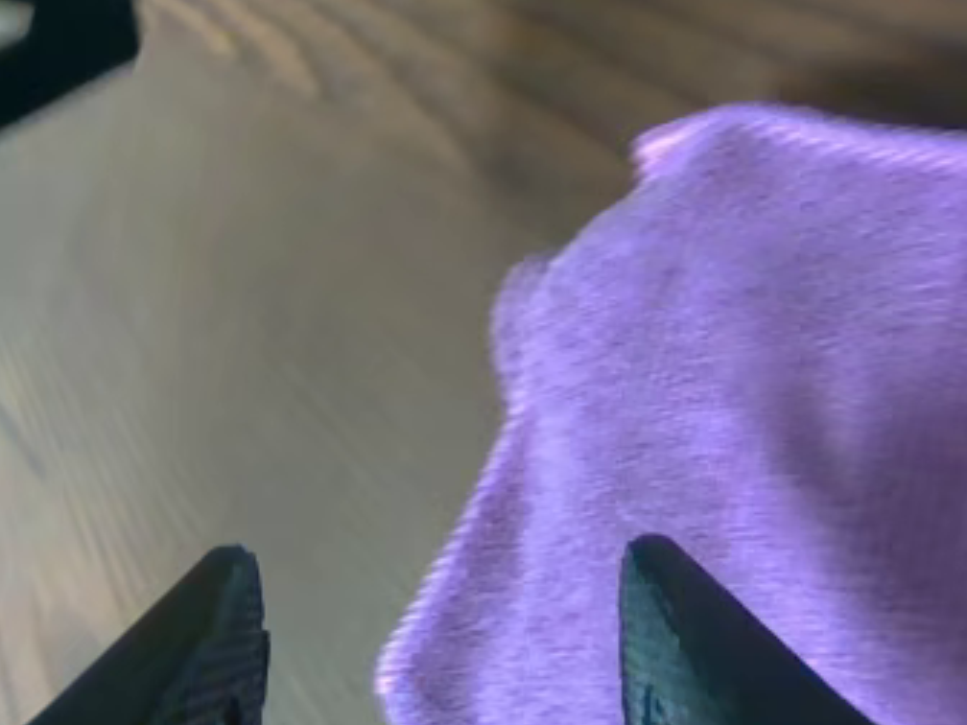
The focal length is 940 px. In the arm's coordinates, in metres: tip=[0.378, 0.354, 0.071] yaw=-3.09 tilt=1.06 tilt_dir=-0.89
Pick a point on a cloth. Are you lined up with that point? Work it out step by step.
Cloth: pixel (928, 363)
Spot straight below the gripper: (795, 614)
Error right in the picture: about 0.035 m
Error up in the picture: about 0.028 m
Picture right, in the arm's axes = (cos(yaw), sin(yaw)) = (cos(-3.09), sin(-3.09)) = (-0.999, -0.052)
Picture up, in the arm's axes = (-sin(yaw), cos(yaw)) = (0.052, -0.999)
Move = error right * picture right + error up * picture up = 0.035 * (-0.999, -0.052) + 0.028 * (0.052, -0.999) = (-0.034, -0.030) m
Target = tip + move = (0.378, 0.354) + (-0.034, -0.030) = (0.344, 0.324) m
Length of the move = sqrt((-0.034)^2 + (-0.030)^2) = 0.045 m
Lined up (within 0.02 m)? 0.045 >= 0.02, so no
